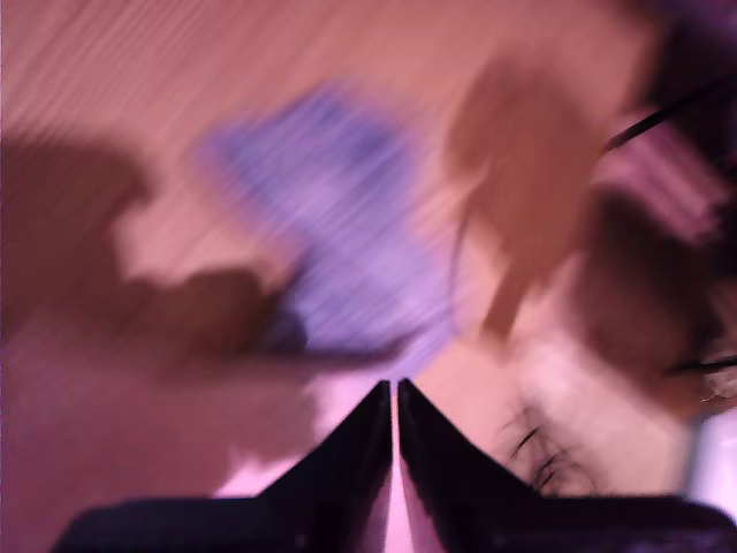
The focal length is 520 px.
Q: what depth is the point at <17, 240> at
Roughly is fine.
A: Its depth is about 188mm.
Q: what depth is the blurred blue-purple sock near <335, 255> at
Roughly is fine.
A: Its depth is about 241mm.
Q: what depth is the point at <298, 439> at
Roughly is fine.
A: Its depth is about 217mm.
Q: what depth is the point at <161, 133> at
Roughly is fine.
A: Its depth is about 218mm.
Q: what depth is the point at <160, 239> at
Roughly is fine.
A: Its depth is about 209mm.
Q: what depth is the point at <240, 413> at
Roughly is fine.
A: Its depth is about 209mm.
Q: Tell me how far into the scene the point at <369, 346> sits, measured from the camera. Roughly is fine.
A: 239mm or so.
